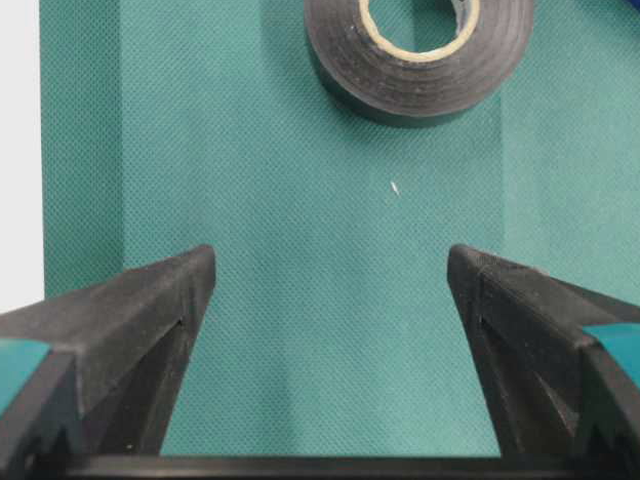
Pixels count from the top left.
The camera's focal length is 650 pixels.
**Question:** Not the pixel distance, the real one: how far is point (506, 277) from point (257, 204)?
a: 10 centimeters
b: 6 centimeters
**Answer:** a

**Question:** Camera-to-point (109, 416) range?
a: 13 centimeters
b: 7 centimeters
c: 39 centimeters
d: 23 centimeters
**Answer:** a

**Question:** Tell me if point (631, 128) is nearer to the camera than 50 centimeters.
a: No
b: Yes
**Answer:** b

